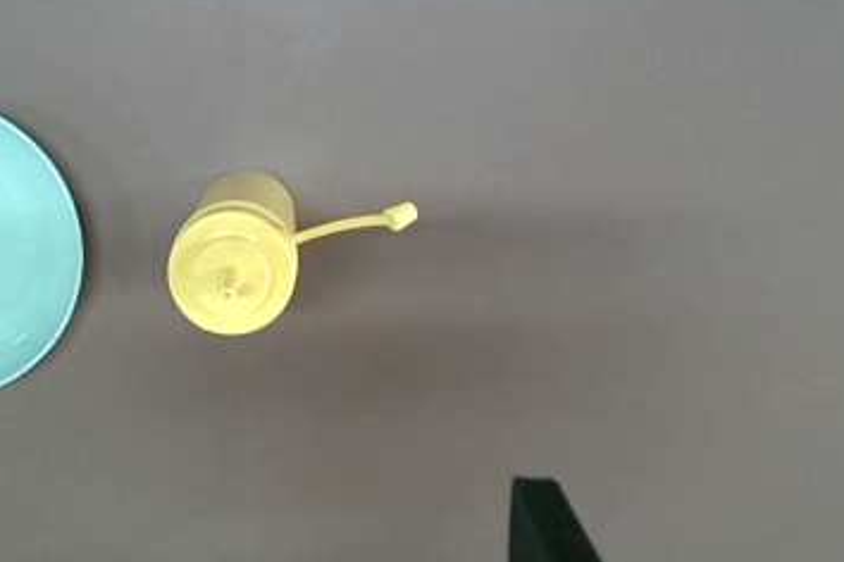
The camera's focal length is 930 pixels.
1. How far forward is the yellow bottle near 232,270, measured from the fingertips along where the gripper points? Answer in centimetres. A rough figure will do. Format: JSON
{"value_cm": 26}
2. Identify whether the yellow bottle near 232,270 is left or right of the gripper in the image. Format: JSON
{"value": "left"}
